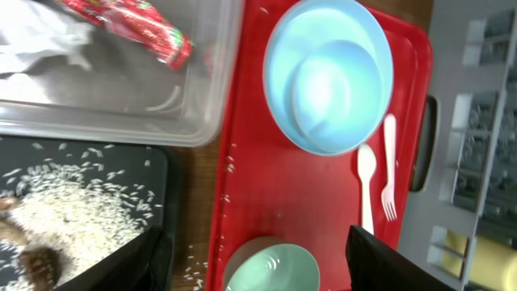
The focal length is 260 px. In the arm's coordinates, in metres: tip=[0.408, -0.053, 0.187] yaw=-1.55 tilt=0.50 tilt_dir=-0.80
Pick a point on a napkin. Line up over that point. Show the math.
Napkin: pixel (33, 40)
Going straight down, the gripper lands at: (188, 155)
Error right in the image ≈ -0.113 m
Error up in the image ≈ 0.096 m
Image right, in the arm's axes = (cos(yaw), sin(yaw)) = (cos(-1.55), sin(-1.55)) = (0.021, -1.000)
Image up, in the arm's axes = (-sin(yaw), cos(yaw)) = (1.000, 0.021)
Move = error right · image right + error up · image up = -0.113 · (0.021, -1.000) + 0.096 · (1.000, 0.021) = (0.094, 0.115) m
New position = tip + move = (0.408, -0.053) + (0.094, 0.115) = (0.502, 0.062) m
Distance to move = √(0.094² + 0.115²) = 0.149 m
Lined up before the move (within 0.02 m)? 0.149 ≥ 0.02, so no
